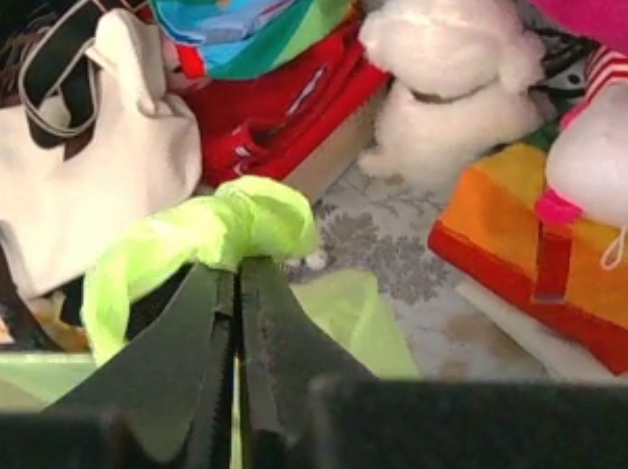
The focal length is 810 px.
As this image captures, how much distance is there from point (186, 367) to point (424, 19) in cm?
60.3

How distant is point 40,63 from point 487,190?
1.440 ft

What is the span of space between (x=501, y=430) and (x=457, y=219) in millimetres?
693

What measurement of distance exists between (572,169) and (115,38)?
41.9 centimetres

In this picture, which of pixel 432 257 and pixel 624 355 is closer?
pixel 624 355

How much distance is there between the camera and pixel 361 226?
81.2cm

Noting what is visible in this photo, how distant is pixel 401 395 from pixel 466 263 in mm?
678

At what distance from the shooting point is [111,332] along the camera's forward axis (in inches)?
5.77

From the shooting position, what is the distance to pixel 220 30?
2.451 feet

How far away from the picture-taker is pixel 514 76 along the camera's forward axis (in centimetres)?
69.2

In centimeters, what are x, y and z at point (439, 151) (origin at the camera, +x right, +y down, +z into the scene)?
(11.2, -7.7, 74.8)

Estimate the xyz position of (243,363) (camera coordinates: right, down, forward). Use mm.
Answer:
(-9, 15, 98)

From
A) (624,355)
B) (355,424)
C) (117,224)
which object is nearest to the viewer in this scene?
(355,424)

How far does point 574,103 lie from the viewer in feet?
2.646

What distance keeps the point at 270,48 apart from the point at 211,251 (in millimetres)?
655

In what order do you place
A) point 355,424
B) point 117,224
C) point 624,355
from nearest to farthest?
1. point 355,424
2. point 624,355
3. point 117,224

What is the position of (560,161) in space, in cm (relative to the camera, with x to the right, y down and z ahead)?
(19.6, -6.0, 66.8)

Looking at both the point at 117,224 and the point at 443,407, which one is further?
the point at 117,224

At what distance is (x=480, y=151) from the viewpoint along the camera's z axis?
74.9 cm

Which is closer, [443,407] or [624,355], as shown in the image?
[443,407]

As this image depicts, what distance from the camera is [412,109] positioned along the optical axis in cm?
73.9

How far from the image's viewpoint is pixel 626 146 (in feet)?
2.051

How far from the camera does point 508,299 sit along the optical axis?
2.195 ft
